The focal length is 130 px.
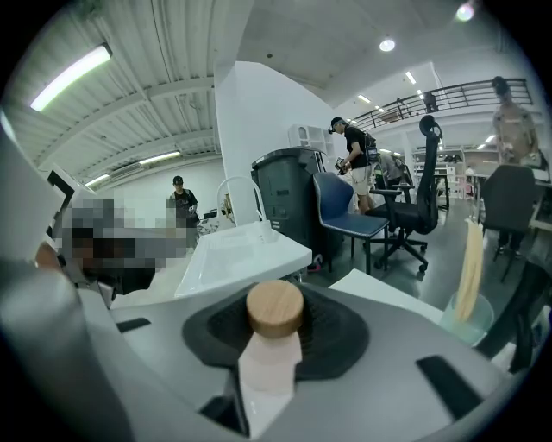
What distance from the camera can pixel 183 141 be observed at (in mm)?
2416

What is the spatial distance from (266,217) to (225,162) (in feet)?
2.14

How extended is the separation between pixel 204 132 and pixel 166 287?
10.732 ft

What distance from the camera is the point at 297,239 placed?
1.02m

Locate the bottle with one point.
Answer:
(272,356)

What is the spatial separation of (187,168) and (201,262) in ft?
13.84

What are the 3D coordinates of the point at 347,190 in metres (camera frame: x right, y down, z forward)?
(0.601, -0.244, 1.011)

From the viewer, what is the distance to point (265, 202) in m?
1.20

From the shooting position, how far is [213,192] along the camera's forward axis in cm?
381.0

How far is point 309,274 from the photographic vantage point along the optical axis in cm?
101.8

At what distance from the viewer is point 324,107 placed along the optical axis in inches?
95.13

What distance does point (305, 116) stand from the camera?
7.315 ft

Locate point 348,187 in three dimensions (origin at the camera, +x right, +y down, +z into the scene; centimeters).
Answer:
(62.1, -26.8, 101.5)

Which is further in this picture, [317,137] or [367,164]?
[317,137]

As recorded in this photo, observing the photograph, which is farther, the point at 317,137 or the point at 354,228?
the point at 317,137

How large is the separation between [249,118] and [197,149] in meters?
2.52

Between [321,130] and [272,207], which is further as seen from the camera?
[321,130]

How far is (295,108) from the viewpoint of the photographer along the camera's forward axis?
213.0 cm
